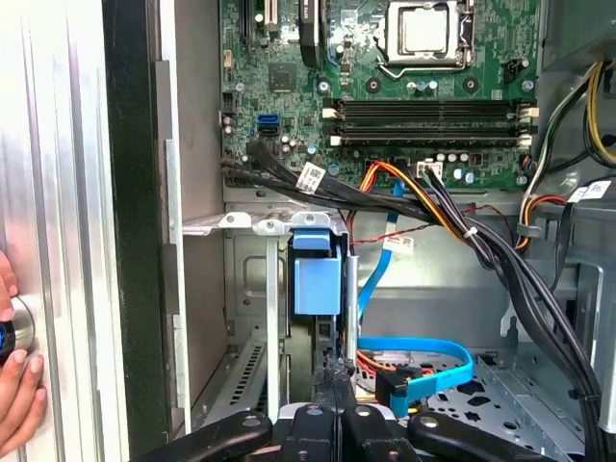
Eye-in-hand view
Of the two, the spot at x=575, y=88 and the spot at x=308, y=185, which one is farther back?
spot at x=575, y=88
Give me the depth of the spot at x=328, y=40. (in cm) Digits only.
29.1
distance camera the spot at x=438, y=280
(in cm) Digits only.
33.1
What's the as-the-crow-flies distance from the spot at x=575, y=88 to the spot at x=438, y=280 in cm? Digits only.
17.9
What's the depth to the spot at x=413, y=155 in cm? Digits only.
29.6
